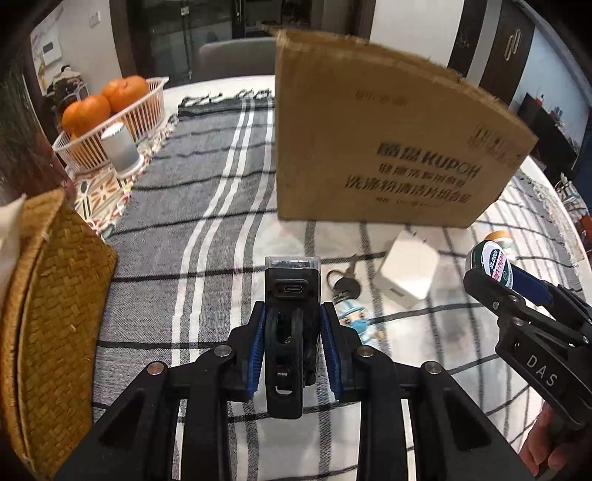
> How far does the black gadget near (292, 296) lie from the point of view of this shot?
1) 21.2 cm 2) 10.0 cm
2
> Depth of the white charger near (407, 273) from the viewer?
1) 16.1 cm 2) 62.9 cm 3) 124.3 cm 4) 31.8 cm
1
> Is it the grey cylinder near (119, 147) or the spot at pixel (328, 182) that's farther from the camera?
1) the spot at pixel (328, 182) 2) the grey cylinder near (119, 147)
2
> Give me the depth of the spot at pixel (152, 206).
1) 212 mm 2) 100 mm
1
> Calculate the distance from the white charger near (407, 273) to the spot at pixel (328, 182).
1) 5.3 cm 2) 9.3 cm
2
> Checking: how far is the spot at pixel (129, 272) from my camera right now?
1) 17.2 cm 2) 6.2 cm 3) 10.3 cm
1
